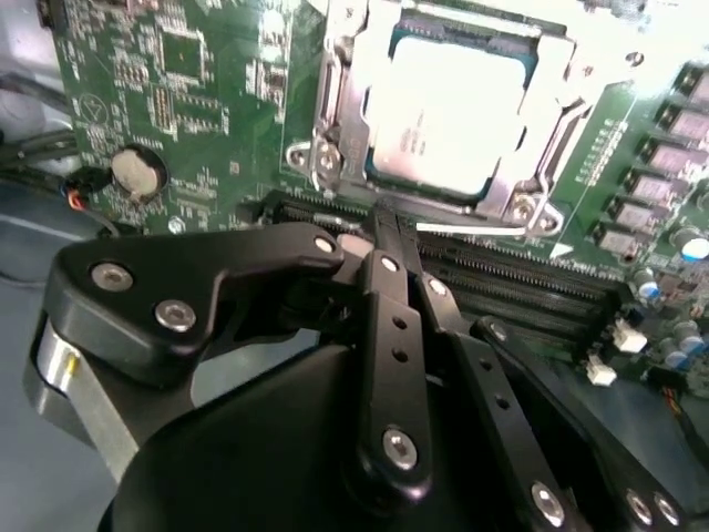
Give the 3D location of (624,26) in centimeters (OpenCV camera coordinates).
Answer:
(7.4, -6.5, 11.8)

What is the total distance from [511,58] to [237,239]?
0.302ft

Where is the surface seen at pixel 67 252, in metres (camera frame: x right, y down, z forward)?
(-0.048, -0.002, 0.072)

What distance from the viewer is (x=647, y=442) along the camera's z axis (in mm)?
167

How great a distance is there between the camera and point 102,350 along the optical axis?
6.8 cm

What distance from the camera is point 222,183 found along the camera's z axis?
17.8cm

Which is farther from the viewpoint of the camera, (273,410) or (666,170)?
(666,170)

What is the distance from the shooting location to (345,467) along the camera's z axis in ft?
0.209

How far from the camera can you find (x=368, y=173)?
15.5cm

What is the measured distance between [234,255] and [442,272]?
0.104 m

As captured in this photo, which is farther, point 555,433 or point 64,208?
point 64,208

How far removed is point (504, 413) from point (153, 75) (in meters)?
0.159

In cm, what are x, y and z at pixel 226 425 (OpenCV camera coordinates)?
(-1.8, 2.3, 6.3)

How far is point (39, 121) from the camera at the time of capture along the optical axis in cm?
19.9

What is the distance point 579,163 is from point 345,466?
0.126m

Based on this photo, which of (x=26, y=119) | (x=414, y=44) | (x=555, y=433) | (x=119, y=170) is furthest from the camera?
(x=26, y=119)

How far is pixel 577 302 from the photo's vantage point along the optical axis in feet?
0.559

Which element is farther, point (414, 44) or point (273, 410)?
point (414, 44)

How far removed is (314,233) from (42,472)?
107 millimetres

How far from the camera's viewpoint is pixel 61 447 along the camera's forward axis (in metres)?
0.133

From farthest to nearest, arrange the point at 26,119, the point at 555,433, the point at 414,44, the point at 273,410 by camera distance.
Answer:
1. the point at 26,119
2. the point at 414,44
3. the point at 555,433
4. the point at 273,410

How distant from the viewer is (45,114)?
19.7 cm

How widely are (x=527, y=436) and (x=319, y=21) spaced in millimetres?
127
